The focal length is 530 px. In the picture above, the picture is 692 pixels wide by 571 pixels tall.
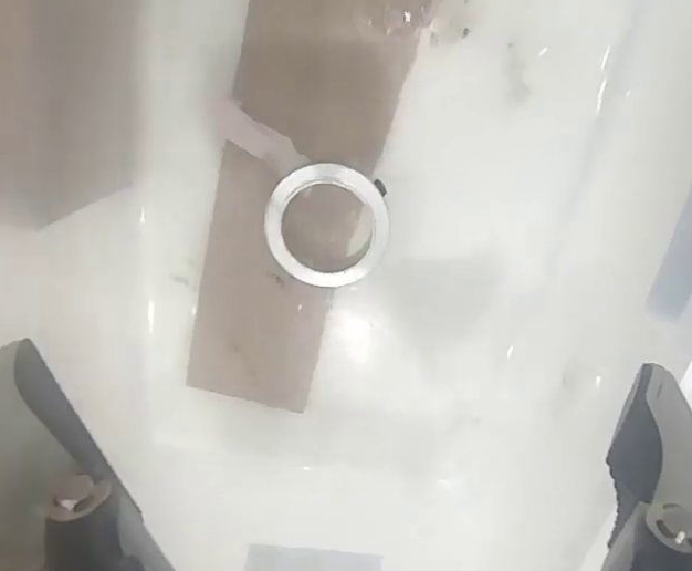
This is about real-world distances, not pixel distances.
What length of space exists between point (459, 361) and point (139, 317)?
0.151 m

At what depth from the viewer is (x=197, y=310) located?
0.814 ft

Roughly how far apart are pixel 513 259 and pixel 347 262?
7.2 centimetres

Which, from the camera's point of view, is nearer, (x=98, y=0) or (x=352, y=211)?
(x=98, y=0)

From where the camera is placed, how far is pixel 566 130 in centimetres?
20.9

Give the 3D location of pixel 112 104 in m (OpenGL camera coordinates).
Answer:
(-0.084, 0.064, -0.200)

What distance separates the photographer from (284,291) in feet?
0.794

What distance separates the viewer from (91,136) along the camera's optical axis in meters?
0.189

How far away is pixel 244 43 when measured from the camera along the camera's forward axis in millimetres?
207

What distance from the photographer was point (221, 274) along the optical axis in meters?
0.241

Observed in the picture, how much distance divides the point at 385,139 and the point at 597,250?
10.1 centimetres

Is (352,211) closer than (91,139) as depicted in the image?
No

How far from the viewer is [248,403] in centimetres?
26.4

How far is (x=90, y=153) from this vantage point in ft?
0.625

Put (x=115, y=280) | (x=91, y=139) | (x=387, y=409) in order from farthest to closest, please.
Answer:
(x=387, y=409) > (x=115, y=280) > (x=91, y=139)

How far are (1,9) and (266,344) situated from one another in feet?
0.517

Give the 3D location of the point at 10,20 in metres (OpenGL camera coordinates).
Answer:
(-0.082, 0.065, -0.137)

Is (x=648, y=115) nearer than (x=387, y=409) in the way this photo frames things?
Yes

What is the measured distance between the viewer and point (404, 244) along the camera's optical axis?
0.230 metres

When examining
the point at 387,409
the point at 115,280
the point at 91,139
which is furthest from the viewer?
the point at 387,409

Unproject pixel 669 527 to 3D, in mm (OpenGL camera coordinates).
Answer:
(51, -38, -76)

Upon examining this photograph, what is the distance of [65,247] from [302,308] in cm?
9.8
